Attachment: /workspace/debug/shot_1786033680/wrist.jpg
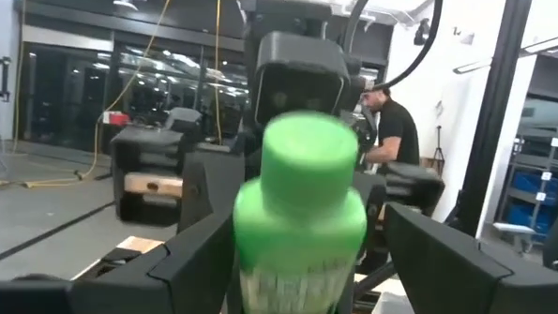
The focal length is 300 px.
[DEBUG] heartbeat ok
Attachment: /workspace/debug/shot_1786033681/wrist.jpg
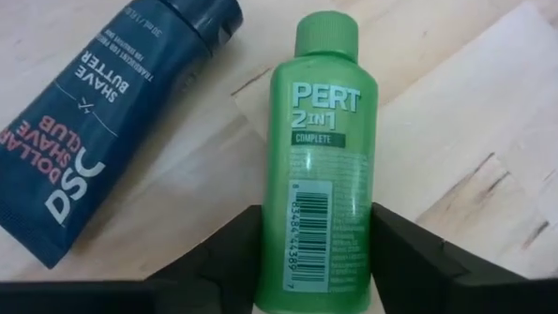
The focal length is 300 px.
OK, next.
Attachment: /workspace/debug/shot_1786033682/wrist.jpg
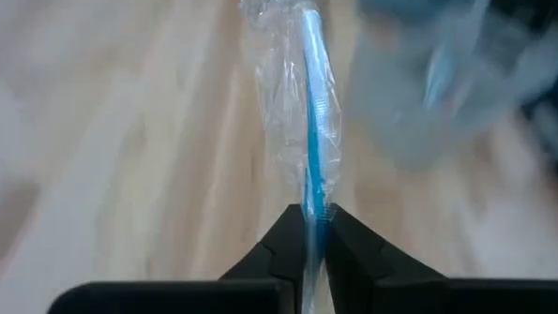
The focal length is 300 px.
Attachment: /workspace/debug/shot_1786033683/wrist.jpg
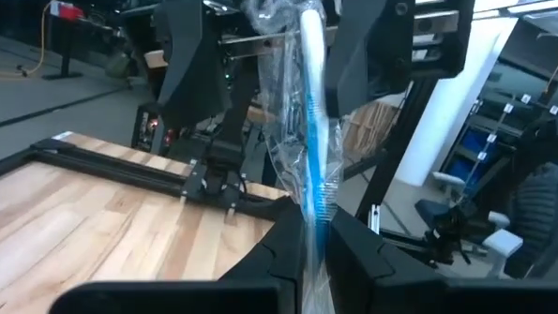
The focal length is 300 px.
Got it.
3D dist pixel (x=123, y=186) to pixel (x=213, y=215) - 0.20 m
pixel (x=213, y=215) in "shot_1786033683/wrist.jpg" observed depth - 0.65 m
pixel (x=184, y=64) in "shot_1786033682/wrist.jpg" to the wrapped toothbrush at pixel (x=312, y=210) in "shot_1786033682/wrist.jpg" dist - 0.30 m
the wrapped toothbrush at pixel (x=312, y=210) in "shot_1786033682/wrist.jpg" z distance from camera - 0.10 m
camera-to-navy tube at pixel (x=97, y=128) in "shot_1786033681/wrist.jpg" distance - 0.09 m
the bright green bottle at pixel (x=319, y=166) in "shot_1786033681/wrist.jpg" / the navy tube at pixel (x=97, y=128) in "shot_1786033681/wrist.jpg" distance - 0.06 m
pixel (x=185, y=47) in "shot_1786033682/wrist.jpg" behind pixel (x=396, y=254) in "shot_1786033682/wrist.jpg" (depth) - 0.29 m
